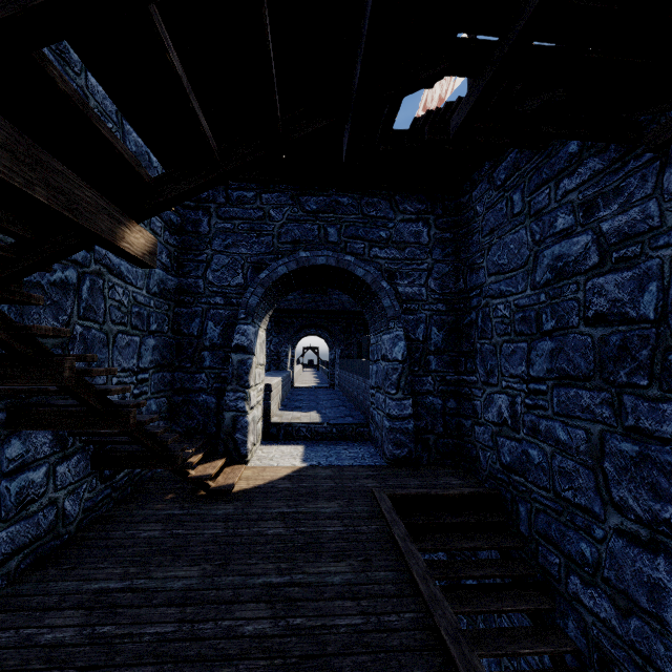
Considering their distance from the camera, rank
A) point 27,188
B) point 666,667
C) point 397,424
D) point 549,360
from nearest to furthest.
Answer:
point 27,188 < point 666,667 < point 549,360 < point 397,424

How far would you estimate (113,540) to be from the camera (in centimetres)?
391

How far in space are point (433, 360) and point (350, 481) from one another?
3.00 m

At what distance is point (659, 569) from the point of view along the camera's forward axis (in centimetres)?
308

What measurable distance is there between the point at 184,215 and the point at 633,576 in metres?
8.50

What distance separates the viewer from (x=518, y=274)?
529 cm

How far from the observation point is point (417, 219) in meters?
7.34

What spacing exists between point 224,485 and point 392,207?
6294 millimetres

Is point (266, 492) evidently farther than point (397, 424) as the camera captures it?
No

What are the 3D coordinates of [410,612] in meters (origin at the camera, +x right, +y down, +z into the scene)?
(0.63, 2.36, 2.87)

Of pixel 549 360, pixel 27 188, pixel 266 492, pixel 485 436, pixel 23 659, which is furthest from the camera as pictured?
pixel 485 436

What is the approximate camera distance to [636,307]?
335cm

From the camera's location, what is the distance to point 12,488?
3164 millimetres

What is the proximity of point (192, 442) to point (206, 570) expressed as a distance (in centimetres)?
295

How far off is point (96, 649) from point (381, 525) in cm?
304

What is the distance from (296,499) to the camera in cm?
514

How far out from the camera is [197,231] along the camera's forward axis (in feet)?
22.8

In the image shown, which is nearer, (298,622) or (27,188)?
(27,188)

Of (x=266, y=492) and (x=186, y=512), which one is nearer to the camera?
(x=186, y=512)

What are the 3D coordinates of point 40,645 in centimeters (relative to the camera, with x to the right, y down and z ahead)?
(-219, 229, 249)

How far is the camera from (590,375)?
388 cm

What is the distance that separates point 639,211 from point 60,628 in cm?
632

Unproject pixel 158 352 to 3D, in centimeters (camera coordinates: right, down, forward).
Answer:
(-326, 30, 615)
